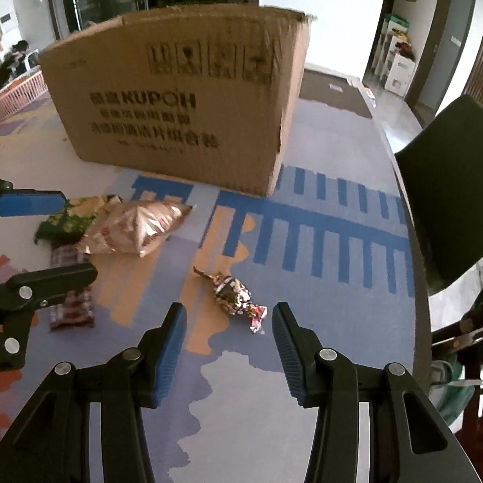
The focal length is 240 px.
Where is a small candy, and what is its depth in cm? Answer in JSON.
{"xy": [231, 292], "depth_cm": 15.2}
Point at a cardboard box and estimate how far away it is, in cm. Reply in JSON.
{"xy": [189, 91], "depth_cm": 13.7}
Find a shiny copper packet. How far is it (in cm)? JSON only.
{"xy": [124, 227], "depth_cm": 15.2}
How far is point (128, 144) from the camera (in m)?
0.201
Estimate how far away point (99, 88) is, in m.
0.147
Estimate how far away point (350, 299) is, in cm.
16.7
